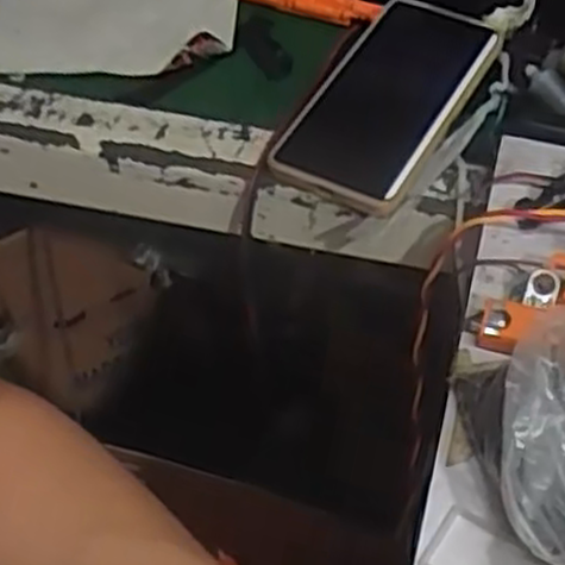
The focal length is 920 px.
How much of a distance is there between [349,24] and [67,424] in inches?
14.04

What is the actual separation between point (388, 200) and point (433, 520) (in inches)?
7.42

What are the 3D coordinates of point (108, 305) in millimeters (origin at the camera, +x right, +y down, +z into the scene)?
(-193, 28, 1073)

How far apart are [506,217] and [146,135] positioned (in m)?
0.22

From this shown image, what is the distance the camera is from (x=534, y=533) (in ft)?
1.06

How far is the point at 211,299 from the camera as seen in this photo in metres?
1.07

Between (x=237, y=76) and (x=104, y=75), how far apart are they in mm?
81

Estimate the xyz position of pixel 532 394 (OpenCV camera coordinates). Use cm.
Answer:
(9.3, 4.2, 33.5)

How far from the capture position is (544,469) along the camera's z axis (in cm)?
32.6

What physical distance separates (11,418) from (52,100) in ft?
0.81

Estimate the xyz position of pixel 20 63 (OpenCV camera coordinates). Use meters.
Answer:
(-0.159, -0.133, 0.612)

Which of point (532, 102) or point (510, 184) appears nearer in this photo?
point (510, 184)

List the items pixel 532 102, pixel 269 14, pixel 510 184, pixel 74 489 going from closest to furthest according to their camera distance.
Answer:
1. pixel 74 489
2. pixel 510 184
3. pixel 532 102
4. pixel 269 14

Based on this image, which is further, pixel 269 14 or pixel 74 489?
pixel 269 14

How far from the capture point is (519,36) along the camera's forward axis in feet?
1.97

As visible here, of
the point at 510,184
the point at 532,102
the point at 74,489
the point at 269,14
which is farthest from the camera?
the point at 269,14

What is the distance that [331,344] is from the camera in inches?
41.46

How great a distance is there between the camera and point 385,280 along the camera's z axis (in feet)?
2.76

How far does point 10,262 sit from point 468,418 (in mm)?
662

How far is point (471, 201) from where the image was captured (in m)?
0.50

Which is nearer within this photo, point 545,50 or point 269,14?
point 545,50

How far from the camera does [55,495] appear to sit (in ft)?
1.12

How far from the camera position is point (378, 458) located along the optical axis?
1.07 metres
